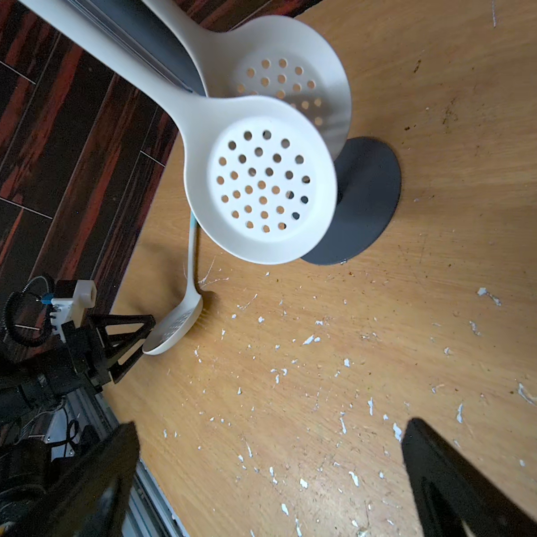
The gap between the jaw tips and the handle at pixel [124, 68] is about 18.4 cm.
